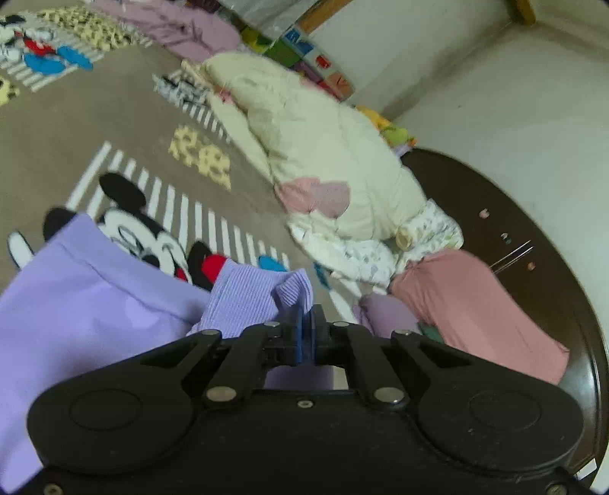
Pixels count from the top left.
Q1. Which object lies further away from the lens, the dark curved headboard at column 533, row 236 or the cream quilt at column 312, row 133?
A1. the dark curved headboard

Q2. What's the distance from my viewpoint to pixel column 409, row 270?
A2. Pixel column 409, row 270 sits about 31 in away.

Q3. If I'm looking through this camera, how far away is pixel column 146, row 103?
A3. It's roughly 17 in from the lens.

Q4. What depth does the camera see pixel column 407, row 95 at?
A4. It's about 60 in away.

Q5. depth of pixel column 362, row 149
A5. The camera is 29 in from pixel column 362, row 149.

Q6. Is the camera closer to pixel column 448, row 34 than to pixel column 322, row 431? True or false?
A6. False

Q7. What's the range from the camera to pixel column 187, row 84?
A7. I'd estimate 26 in.

